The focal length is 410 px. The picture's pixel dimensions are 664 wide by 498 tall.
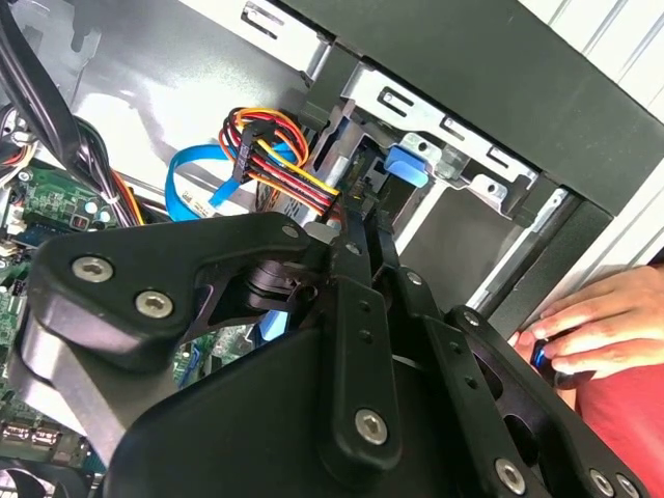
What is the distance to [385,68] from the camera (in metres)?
0.125

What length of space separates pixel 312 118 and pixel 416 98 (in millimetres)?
34

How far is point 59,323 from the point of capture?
6.7 cm

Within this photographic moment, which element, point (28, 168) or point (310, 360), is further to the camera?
point (28, 168)

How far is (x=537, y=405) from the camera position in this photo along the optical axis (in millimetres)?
98

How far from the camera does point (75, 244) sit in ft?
0.242

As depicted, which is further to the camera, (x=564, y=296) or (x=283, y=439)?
(x=564, y=296)

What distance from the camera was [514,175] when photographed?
153mm

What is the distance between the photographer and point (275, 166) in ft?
0.499

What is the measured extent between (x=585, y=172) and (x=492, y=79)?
0.181 feet

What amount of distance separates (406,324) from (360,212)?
5.6 centimetres

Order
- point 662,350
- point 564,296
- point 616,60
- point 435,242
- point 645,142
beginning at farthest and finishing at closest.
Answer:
point 564,296, point 662,350, point 616,60, point 435,242, point 645,142

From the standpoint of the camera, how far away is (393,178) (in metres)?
0.163

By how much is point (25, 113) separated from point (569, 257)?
23.9 cm

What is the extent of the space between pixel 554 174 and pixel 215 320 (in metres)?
0.129

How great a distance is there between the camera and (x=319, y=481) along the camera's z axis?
2.39 inches

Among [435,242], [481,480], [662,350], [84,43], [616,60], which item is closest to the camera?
[481,480]

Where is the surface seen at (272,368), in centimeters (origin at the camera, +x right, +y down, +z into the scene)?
(-1.1, 2.3, 7.6)

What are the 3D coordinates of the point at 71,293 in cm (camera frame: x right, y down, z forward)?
(-4.2, 0.8, 6.5)

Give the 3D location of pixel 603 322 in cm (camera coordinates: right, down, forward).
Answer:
(26.0, 7.3, 38.8)

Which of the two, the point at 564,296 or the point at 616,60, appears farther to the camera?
the point at 564,296

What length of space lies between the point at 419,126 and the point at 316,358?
3.54 inches

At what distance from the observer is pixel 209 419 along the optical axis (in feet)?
0.203
